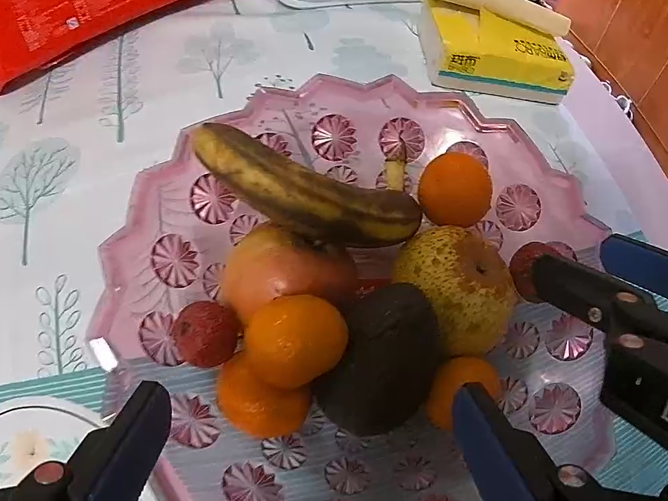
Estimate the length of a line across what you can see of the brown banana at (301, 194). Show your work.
Real size ≈ 11.6 cm
Edges: (194, 153), (411, 236)
Size in pixels = √((411 − 194)² + (236 − 153)²) = 232 px
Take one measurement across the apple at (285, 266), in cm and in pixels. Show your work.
Real size ≈ 6.3 cm
Edges: (221, 283), (347, 251)
Size in pixels = √((347 − 221)² + (283 − 251)²) = 130 px
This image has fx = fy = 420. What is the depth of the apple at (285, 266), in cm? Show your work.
Depth = focal length × real size ÷ size in pixels = 420 × 6.3 ÷ 130 = 20.4 cm
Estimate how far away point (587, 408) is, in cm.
16.9
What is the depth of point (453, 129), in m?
0.241
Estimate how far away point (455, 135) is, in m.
0.242
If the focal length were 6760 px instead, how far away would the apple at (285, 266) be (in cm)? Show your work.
Depth = focal length × real size ÷ size in pixels = 6760 × 6.3 ÷ 130 = 327.6 cm
